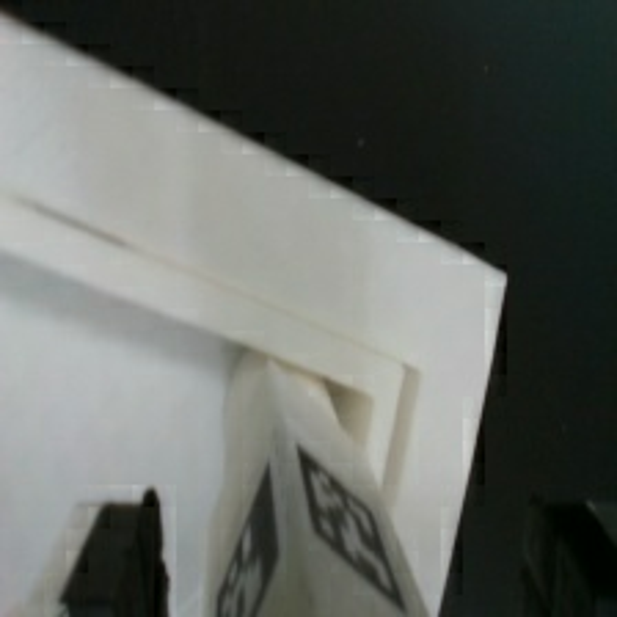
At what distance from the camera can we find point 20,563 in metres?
0.132

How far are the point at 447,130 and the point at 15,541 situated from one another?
152 millimetres

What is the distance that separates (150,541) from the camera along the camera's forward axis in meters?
0.079

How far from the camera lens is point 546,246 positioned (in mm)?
155

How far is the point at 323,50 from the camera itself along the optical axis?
0.130 metres

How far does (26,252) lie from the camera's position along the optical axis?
9.6 cm

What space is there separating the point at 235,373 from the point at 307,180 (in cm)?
4.6

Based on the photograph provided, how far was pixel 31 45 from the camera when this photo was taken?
0.301 feet

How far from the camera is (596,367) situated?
0.166m

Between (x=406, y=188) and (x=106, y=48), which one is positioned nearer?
(x=106, y=48)

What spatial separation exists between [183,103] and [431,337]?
79 millimetres

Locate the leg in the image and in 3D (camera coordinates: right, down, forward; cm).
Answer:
[326, 519], at (0.2, 2.2, 7.8)

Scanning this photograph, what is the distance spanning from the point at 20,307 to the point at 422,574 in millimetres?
123

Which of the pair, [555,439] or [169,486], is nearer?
[169,486]

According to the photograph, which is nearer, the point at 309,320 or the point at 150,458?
the point at 309,320

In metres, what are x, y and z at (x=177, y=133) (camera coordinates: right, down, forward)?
(-0.031, -0.022, 0.099)

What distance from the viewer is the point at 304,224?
0.352ft

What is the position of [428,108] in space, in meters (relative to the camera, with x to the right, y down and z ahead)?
(0.037, -0.035, 0.139)
